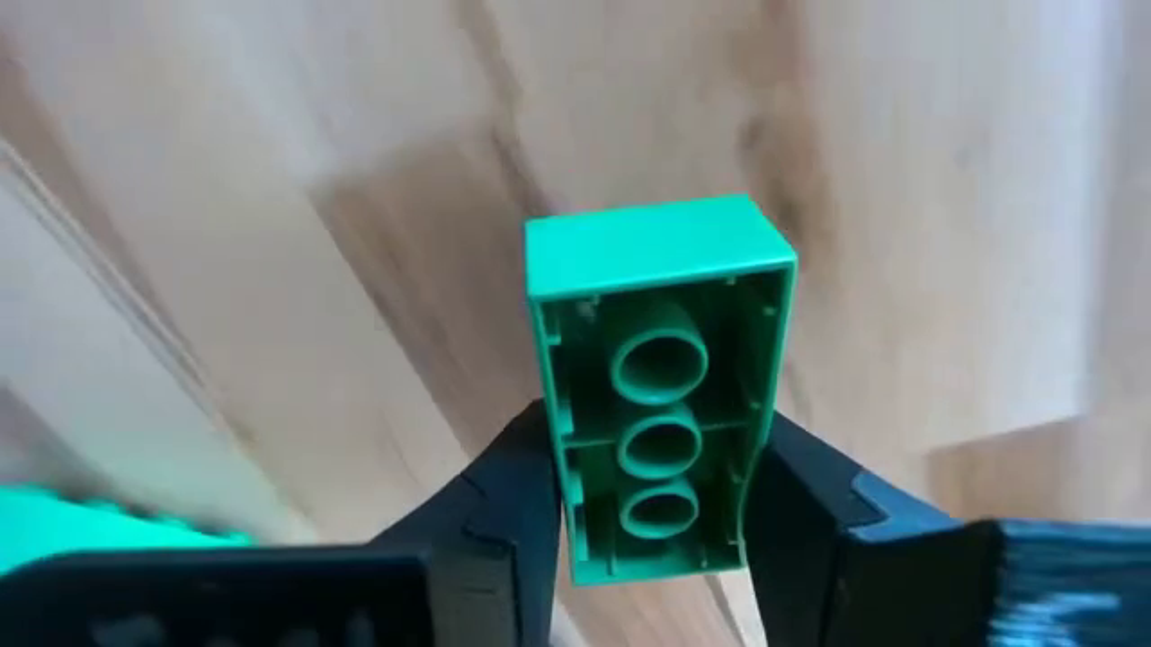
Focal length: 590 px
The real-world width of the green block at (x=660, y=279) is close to 3.1 cm.
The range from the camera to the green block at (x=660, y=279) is 6.8 cm.
